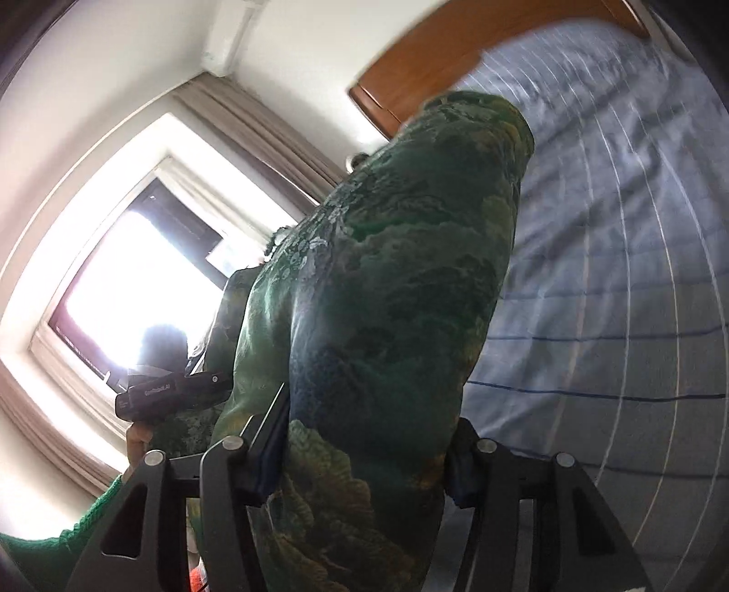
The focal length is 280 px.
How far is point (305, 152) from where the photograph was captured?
2.006 meters

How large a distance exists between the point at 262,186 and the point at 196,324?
146.3cm

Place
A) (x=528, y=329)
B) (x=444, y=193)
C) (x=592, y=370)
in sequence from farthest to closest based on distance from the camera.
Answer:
(x=528, y=329), (x=592, y=370), (x=444, y=193)

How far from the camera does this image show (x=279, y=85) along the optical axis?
62.42 inches

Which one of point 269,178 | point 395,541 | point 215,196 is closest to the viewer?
point 395,541

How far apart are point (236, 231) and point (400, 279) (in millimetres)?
2801

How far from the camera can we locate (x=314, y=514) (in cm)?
7.4

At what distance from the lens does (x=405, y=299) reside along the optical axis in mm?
86

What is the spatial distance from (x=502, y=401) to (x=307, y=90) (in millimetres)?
2255

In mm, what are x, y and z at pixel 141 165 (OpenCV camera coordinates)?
(-2143, -1471, 1835)

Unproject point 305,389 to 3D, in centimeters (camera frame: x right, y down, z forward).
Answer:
(-1.8, 2.5, 8.8)

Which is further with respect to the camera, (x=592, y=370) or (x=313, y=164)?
(x=313, y=164)

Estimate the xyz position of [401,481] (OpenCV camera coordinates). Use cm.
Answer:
(1.3, 5.1, 7.5)

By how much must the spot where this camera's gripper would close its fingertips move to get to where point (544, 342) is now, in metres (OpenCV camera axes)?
(0.152, -0.013, 0.067)

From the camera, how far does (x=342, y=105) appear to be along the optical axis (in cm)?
158.0

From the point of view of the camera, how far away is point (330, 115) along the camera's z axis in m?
1.707

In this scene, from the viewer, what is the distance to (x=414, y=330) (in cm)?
8.4

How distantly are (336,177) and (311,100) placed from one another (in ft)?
2.299

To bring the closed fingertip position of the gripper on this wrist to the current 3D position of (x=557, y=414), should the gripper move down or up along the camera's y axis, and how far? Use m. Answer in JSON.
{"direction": "down", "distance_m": 0.032}

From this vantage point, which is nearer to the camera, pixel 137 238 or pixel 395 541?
pixel 395 541

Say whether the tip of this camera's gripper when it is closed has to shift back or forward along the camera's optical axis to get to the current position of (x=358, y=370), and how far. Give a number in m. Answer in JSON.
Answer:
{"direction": "back", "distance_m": 0.046}

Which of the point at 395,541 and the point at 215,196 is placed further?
the point at 215,196

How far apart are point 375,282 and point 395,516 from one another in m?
0.077

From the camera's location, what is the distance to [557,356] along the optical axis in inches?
6.83

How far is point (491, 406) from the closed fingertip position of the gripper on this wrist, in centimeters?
12.7

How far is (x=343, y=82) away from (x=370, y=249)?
2012 mm

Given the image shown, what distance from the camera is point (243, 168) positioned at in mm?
1880
